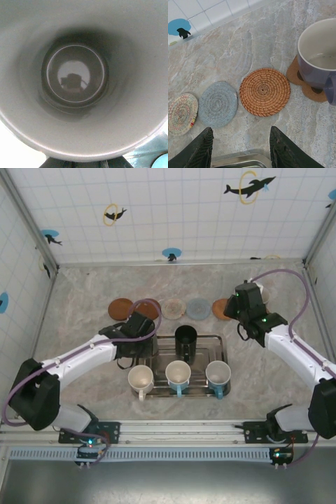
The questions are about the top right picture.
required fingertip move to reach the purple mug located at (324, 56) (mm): right 161, up 7, forward 190
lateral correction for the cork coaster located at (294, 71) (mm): right 110
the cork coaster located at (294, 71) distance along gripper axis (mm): 193
